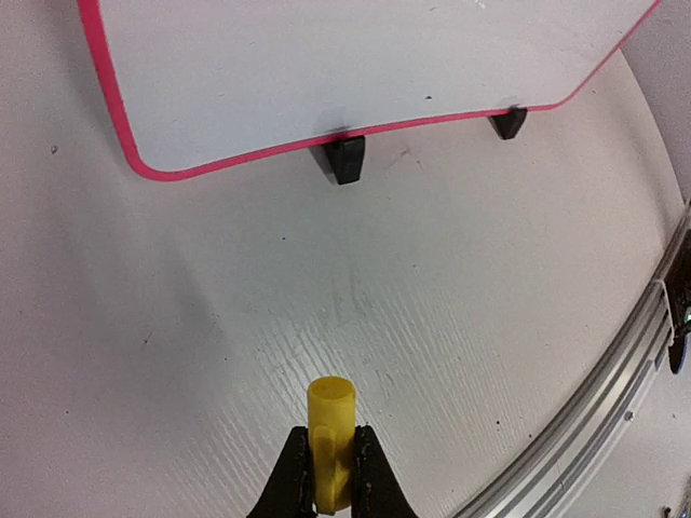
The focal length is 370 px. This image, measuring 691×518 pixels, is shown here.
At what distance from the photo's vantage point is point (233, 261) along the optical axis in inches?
7.34

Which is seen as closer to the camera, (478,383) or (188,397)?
(188,397)

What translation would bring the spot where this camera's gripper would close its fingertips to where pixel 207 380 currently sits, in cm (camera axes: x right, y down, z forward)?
(-6.6, 1.4, 8.0)

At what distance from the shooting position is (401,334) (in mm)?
214

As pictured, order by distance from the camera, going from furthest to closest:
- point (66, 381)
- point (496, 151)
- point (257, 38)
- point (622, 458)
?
point (622, 458) → point (496, 151) → point (66, 381) → point (257, 38)

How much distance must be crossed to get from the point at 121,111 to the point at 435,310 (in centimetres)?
20.0

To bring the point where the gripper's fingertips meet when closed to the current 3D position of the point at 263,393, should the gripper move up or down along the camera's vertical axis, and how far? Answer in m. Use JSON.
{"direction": "down", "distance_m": 0.023}

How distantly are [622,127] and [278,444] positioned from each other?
20.95 inches

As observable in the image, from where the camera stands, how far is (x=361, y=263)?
0.21 meters

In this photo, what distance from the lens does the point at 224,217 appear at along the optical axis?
0.19 m

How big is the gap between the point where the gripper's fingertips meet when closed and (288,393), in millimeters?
99

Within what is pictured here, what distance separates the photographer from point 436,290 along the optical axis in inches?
8.90

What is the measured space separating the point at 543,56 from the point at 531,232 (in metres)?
0.14

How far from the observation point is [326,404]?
0.243ft

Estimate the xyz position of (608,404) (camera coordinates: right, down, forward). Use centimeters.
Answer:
(26.9, 15.0, 27.3)

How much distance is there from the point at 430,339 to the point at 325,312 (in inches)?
2.79

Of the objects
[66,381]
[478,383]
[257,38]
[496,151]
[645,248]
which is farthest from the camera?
[645,248]

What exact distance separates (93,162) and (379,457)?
19.4cm

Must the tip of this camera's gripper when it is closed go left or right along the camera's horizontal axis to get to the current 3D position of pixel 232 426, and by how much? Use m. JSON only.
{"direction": "left", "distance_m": 0.055}

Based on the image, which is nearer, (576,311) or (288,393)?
(288,393)

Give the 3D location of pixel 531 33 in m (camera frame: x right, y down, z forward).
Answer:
(0.114, -0.128, 0.168)

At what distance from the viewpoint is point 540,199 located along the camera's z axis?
0.904 feet

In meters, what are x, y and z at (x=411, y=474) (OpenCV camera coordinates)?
(0.049, 0.143, 0.204)

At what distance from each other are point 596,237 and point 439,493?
0.28 metres

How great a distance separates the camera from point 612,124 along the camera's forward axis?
35.9cm

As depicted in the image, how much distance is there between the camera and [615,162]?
345mm

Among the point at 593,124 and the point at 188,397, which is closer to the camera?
the point at 188,397
